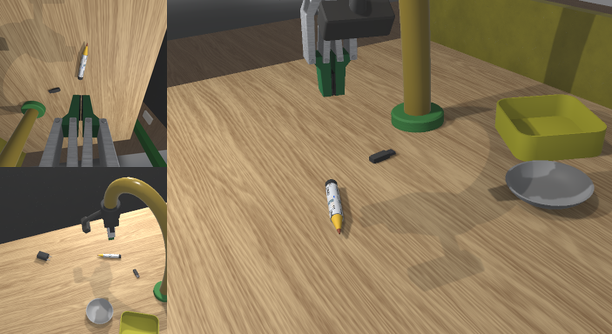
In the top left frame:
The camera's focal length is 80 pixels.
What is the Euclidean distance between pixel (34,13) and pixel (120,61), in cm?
25.2 cm

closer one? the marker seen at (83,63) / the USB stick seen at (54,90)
the marker

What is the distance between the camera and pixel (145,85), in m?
0.321 m

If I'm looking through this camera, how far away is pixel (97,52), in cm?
24.2 cm

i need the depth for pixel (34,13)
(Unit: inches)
7.4 in

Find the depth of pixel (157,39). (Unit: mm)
231 mm

